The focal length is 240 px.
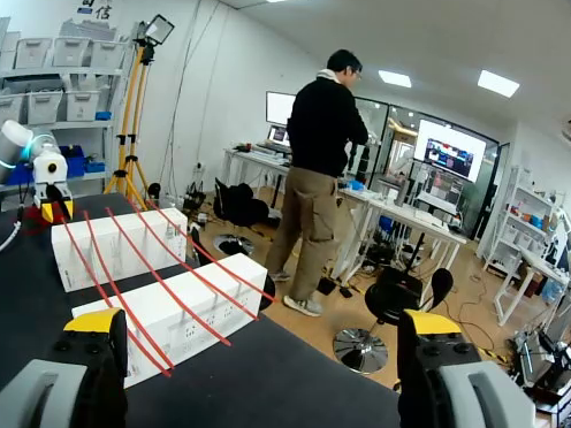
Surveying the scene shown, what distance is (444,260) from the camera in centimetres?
281.7

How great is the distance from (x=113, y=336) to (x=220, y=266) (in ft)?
0.918

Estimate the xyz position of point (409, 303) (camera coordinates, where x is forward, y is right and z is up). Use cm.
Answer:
(113.4, 68.0, -48.1)

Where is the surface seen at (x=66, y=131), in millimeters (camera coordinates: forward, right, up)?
(1436, -1981, 755)

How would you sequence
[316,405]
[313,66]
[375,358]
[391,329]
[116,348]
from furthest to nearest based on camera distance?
[313,66] > [391,329] > [375,358] > [316,405] > [116,348]

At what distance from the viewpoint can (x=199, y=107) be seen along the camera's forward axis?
2.612m

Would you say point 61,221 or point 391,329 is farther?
point 391,329

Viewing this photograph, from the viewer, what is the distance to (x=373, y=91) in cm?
488.3

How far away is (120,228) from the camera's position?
35.0 cm

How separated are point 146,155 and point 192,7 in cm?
187.2

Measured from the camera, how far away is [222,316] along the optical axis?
31.2 centimetres

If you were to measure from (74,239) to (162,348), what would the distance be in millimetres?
227

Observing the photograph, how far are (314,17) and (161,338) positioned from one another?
344.0 centimetres

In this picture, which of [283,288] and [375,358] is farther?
[283,288]

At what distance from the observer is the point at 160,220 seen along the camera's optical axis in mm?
426

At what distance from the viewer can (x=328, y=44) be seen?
10.417ft

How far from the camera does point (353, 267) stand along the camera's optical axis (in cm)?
219.5

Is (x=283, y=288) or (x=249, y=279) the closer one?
(x=249, y=279)

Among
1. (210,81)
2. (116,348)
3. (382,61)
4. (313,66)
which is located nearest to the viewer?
(116,348)

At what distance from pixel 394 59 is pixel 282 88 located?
6.349 feet

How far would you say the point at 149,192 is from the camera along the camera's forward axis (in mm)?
1972

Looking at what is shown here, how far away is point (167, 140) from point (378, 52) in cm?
324.9

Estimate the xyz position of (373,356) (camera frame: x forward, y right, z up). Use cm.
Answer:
(123.2, 55.6, -86.3)
